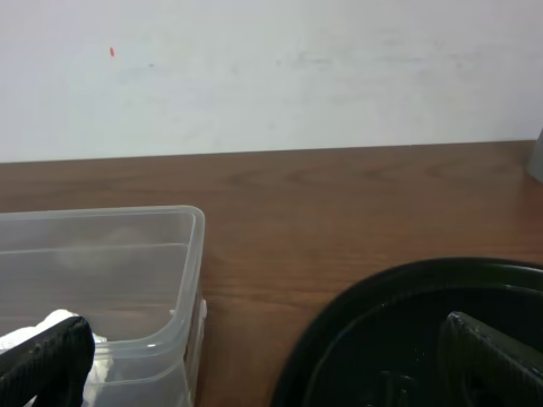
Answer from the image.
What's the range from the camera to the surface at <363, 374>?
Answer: 26.3 cm.
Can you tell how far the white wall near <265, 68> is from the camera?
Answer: Approximately 55.2 cm.
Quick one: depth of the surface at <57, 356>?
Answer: Its depth is about 7.9 cm.
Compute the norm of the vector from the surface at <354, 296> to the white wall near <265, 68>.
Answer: Roughly 37.8 cm in a straight line.
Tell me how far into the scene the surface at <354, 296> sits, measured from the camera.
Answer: Its depth is about 31.6 cm.
